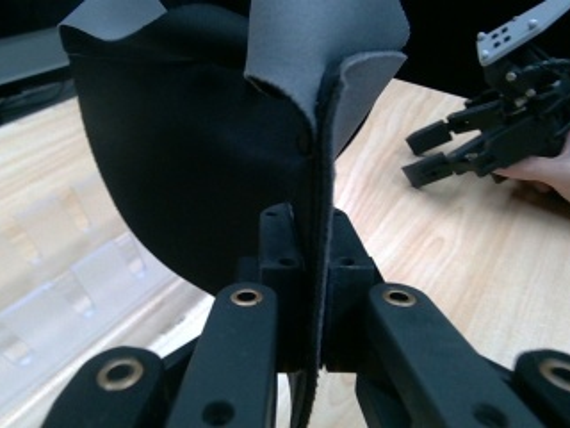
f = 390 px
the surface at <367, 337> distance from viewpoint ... 8 cm
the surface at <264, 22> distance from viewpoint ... 7 cm
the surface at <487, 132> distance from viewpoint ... 34 cm
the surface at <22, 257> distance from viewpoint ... 27 cm
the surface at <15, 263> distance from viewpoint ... 27 cm
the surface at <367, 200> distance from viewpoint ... 36 cm
